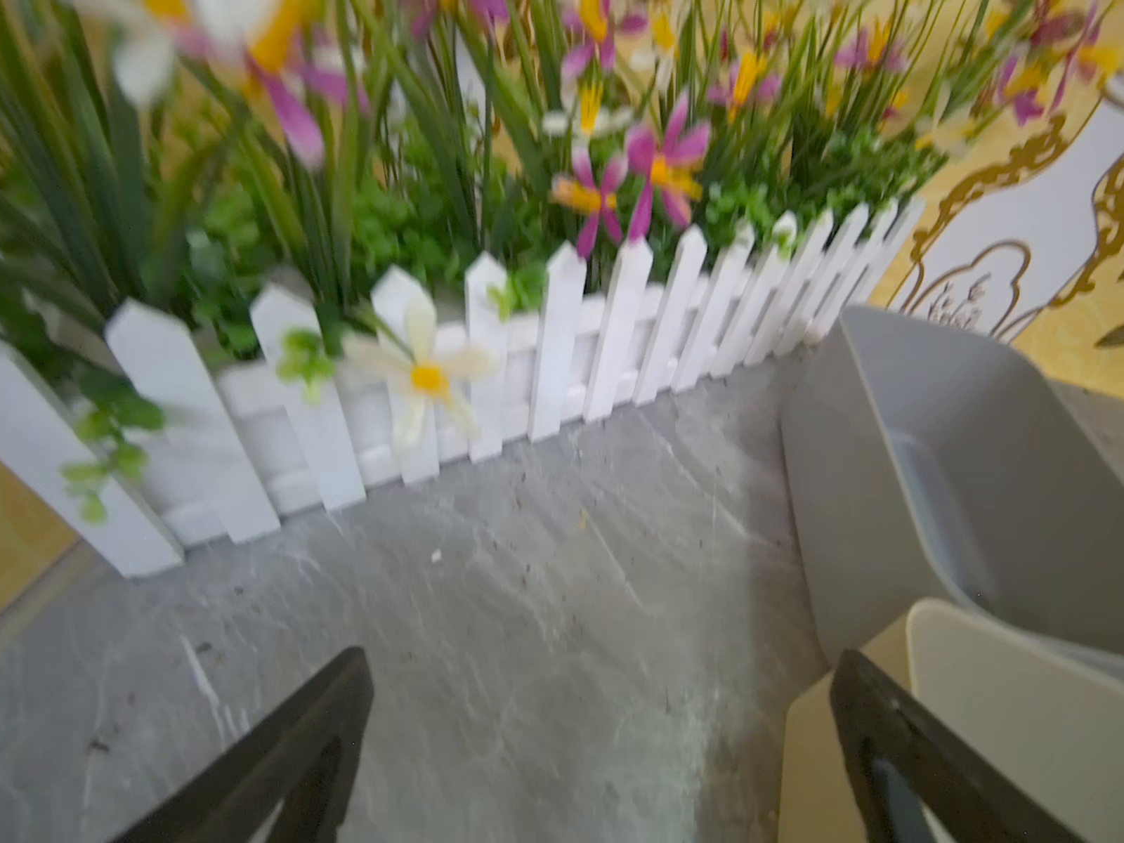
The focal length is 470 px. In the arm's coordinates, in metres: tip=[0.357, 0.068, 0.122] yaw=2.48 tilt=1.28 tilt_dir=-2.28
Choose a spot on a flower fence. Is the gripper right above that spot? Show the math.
Flower fence: at (572, 350)
Spot straight below the gripper: (540, 792)
Offset right in the picture ≈ -0.003 m
Offset up in the picture ≈ 0.165 m
Picture right, in the arm's axes = (cos(yaw), sin(yaw)) = (cos(2.48), sin(2.48)) = (-0.789, 0.614)
Picture up, in the arm's axes = (-sin(yaw), cos(yaw)) = (-0.614, -0.789)
Move = offset right × picture right + offset up × picture up = -0.003 × (-0.789, 0.614) + 0.165 × (-0.614, -0.789) = (-0.099, -0.132) m
Goal = tip + move = (0.357, 0.068) + (-0.099, -0.132) = (0.258, -0.064) m
Length of the move = √((-0.099)² + (-0.132)²) = 0.165 m
Lined up (within 0.02 m)? 0.165 ≥ 0.02, so no
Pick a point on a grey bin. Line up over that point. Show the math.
Grey bin: at (996, 482)
Spot straight below the gripper: (540, 792)
Offset right in the picture ≈ 0.283 m
Offset up in the picture ≈ 0.157 m
Picture right, in the arm's axes = (cos(yaw), sin(yaw)) = (cos(2.48), sin(2.48)) = (-0.789, 0.614)
Picture up, in the arm's axes = (-sin(yaw), cos(yaw)) = (-0.614, -0.789)
Move = offset right × picture right + offset up × picture up = 0.283 × (-0.789, 0.614) + 0.157 × (-0.614, -0.789) = (-0.320, 0.050) m
Goal = tip + move = (0.357, 0.068) + (-0.320, 0.050) = (0.037, 0.118) m
Length of the move = √((-0.320)² + 0.050²) = 0.324 m
Lined up before the move (within 0.02 m)? 0.324 ≥ 0.02, so no
